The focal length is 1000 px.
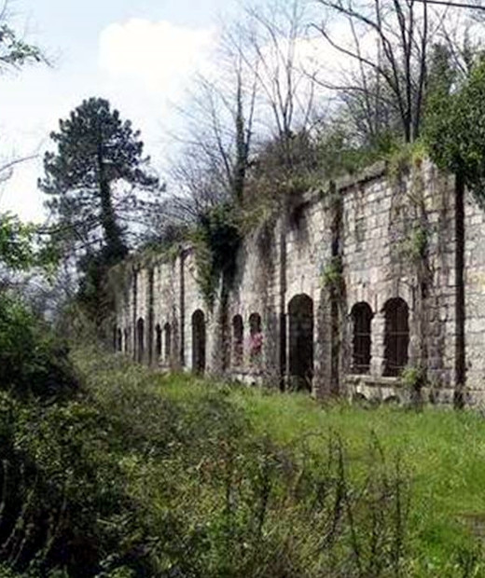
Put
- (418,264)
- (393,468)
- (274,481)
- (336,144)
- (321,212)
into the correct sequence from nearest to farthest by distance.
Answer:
1. (274,481)
2. (393,468)
3. (418,264)
4. (321,212)
5. (336,144)

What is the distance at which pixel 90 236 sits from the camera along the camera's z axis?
42.2 metres

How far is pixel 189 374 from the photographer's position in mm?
26719

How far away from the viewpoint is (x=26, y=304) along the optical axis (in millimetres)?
12820

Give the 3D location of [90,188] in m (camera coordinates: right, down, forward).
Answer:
(-7.33, -4.82, 48.25)

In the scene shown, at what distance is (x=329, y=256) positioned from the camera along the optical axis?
18.4m

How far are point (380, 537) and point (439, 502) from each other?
9.80ft

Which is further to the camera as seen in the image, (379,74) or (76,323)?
(76,323)

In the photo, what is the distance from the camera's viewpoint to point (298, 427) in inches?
482

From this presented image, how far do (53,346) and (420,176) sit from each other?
20.3ft

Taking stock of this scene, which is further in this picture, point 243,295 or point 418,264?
point 243,295

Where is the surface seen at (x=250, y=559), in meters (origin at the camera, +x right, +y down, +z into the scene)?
(0.04, 1.26, 4.66)

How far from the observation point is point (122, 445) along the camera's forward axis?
348 inches

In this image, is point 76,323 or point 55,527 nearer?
point 55,527

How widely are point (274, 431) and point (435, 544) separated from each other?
204 inches

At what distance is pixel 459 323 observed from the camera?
13922mm

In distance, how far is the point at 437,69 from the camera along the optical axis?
27484mm

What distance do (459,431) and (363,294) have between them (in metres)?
5.91

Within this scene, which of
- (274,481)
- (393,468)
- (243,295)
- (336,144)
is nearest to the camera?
(274,481)

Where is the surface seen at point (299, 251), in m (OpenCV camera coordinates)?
(1.15, -0.76, 20.06)

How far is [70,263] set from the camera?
1720 inches

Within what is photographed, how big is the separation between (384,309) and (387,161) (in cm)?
239

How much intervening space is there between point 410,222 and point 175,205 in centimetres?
2504
